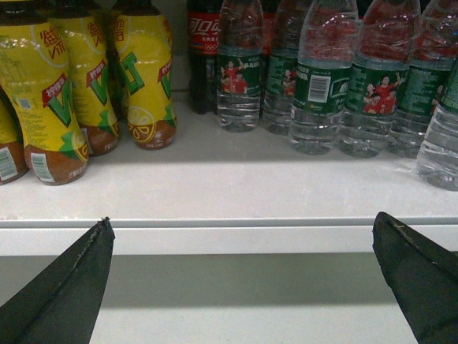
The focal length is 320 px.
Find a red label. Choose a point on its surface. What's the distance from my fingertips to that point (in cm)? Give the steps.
Where the fingertips would meet: at (240, 236), depth ≈ 10.0 cm
Red label: at (202, 24), depth ≈ 45.4 cm
Ahead = object depth - fingertip depth = 45.4 - 10.0 = 35.4 cm
Right of the fingertips ≈ -2.3 cm
Down from the fingertips ≈ -22.6 cm
Total distance = sqrt(ahead^2 + right^2 + down^2) = sqrt(35.4^2 + (-2.3)^2 + (-22.6)^2) = 42.1 cm
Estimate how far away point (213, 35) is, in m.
0.458
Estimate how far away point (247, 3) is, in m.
0.400
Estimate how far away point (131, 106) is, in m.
0.404
